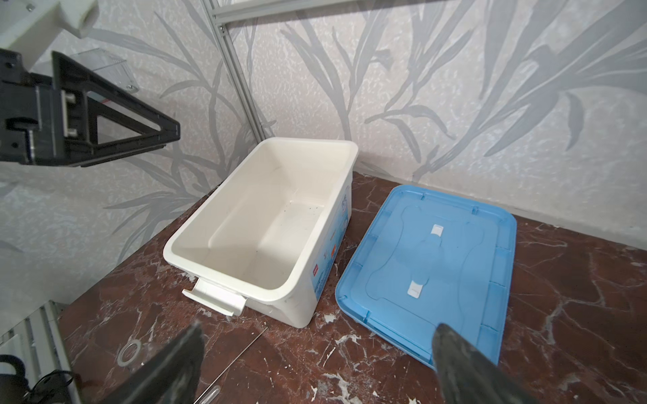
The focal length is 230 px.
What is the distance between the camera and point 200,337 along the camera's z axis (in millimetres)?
93

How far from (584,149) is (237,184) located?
62.5cm

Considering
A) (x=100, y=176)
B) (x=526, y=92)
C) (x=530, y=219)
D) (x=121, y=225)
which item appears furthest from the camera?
(x=121, y=225)

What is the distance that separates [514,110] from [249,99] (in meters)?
0.743

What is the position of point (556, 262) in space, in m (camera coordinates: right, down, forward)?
(0.420, 0.095, 0.395)

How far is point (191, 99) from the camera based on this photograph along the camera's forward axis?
69.0 cm

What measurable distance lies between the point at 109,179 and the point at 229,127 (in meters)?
0.373

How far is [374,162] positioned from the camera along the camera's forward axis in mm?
668

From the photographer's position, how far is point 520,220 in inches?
18.16

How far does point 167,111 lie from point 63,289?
1.658 ft

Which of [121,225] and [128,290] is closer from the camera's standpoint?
[128,290]

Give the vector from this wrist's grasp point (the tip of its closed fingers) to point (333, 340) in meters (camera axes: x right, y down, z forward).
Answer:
(0.031, 0.164, 0.287)

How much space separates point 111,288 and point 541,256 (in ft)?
3.006

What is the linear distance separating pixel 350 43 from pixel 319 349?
22.77 inches

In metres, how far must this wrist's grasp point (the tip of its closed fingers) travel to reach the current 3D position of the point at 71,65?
0.212

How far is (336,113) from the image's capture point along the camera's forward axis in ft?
2.109

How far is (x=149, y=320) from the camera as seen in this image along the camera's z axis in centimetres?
47.5

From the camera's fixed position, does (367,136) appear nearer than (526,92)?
No

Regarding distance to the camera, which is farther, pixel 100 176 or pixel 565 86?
pixel 100 176

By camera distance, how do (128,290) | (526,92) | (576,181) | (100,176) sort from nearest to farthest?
(526,92)
(576,181)
(128,290)
(100,176)

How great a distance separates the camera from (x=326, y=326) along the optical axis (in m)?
0.399

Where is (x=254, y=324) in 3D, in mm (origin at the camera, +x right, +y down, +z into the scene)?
(-114, 211, 426)

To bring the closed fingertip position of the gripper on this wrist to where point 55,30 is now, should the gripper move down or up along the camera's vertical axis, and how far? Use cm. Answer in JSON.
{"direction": "up", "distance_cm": 18.0}

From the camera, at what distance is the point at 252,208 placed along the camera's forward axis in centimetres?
50.9

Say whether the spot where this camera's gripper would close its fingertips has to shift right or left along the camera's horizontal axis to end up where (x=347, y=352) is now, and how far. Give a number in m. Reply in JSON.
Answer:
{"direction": "right", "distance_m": 0.054}

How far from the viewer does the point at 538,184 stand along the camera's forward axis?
45.5 centimetres

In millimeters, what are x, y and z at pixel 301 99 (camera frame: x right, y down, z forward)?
(-43, -294, 687)
